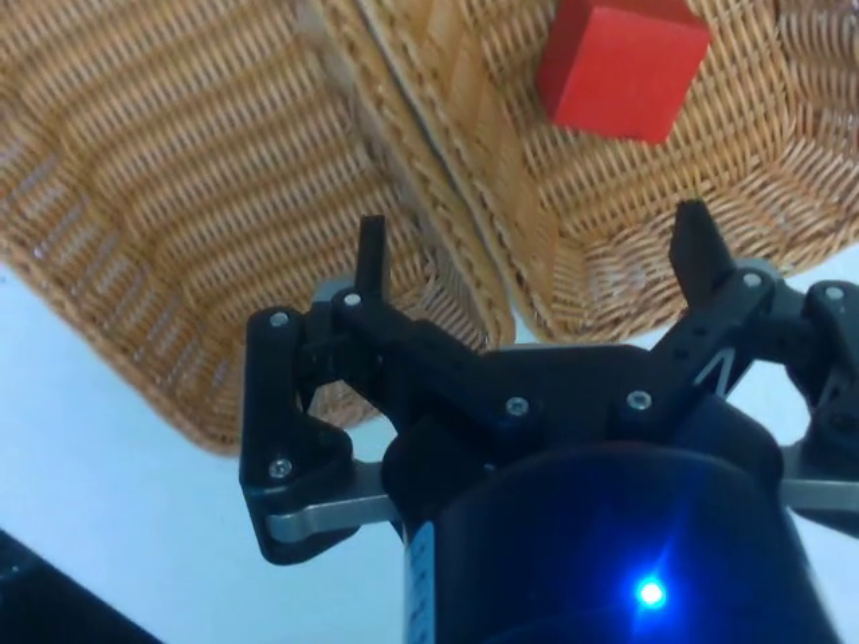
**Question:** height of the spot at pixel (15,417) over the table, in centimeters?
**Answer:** Its height is 0.0 cm.

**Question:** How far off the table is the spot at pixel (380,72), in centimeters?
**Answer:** Its height is 5.7 cm.

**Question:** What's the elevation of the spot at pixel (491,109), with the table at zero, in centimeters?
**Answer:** It's 1.8 cm up.

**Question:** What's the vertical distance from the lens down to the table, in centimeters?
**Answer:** The camera is at 37.6 cm.

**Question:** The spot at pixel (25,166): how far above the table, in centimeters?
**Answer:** It's 2.2 cm up.

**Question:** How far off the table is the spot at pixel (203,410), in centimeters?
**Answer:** Its height is 4.5 cm.

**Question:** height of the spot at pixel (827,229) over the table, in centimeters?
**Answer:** Its height is 4.8 cm.

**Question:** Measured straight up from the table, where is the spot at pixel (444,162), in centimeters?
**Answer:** Its height is 5.5 cm.

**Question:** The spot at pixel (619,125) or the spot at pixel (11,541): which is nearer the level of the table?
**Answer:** The spot at pixel (11,541) is lower.

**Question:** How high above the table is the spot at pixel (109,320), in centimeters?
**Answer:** It's 4.7 cm up.

